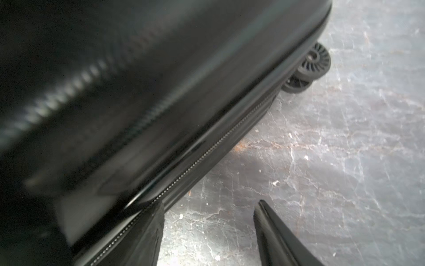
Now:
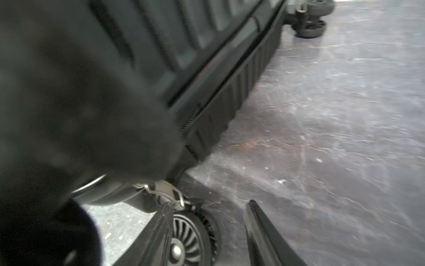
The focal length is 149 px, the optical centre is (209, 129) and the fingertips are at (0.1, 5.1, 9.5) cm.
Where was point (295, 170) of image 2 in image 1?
[286, 170]
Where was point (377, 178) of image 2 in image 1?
[354, 170]
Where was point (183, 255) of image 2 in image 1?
out of view
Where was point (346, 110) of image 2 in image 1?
[326, 105]
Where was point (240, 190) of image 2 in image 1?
[237, 197]
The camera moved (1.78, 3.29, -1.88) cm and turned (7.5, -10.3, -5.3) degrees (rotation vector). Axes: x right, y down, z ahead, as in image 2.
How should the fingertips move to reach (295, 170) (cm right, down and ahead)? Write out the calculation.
In image 1: (286, 170)
Lens distortion: small
Without the rotation = (286, 170) rotated by (-7.5, 10.3, 5.3) degrees = (323, 208)
Parallax in y = 208 - 170 = 38 px
Pixels from centre = 208 - 129 = 79 px
Depth = (focal length * move down - pixels from centre * move ahead) / parallax = (149 * 3.29 - 79 * (-1.88)) / 38 = (490.21 - (-148.52)) / 38 = 638.73 / 38 = 16.8 cm
Right of the camera: about 9.7 cm
Down from the camera: about 4.3 cm
Offset = (right, down, depth) - fingertips = (9.7, 4.3, 16.8) - (0.1, 5.1, 9.5) = (9.6, -0.8, 7.3) cm
Between the fingers? no
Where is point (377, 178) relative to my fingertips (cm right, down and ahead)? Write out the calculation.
In image 1: (354, 170)
Lens distortion: small
Without the rotation = (354, 170) rotated by (-7.5, 10.3, 5.3) degrees = (423, 224)
Parallax in x = 423 - 377 = 46 px
Pixels from centre = 423 - 209 = 214 px
Depth = (focal length * move right - pixels from centre * move ahead) / parallax = (149 * 1.78 - 214 * (-1.88)) / 46 = (265.22 - (-402.32)) / 46 = 667.54 / 46 = 14.5 cm
Right of the camera: about 16.4 cm
Down from the camera: about 4.5 cm
Offset = (right, down, depth) - fingertips = (16.4, 4.5, 14.5) - (0.1, 5.1, 9.5) = (16.3, -0.6, 5.0) cm
Between the fingers? no
